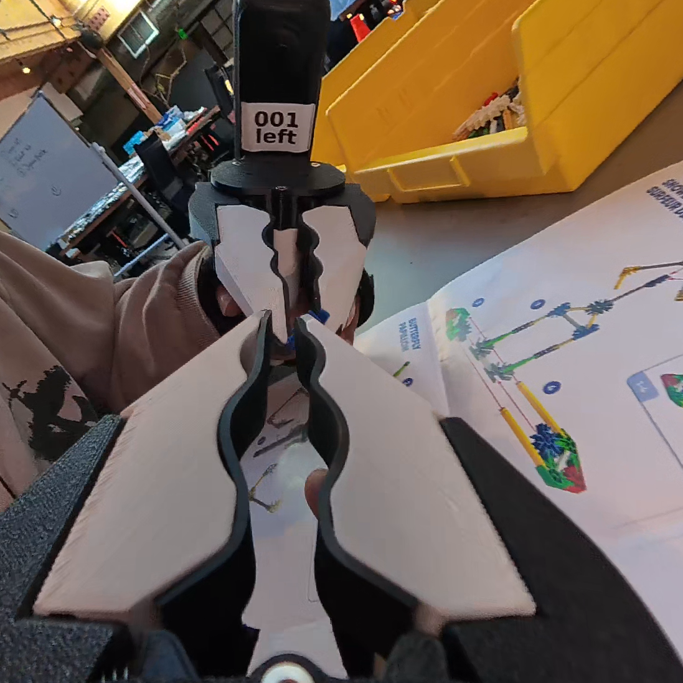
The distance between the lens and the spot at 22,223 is 116 in.
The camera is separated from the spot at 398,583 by 3 in.
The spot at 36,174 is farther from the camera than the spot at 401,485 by 107 in.
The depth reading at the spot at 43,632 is 2 in.
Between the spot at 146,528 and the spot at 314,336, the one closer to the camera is the spot at 146,528.
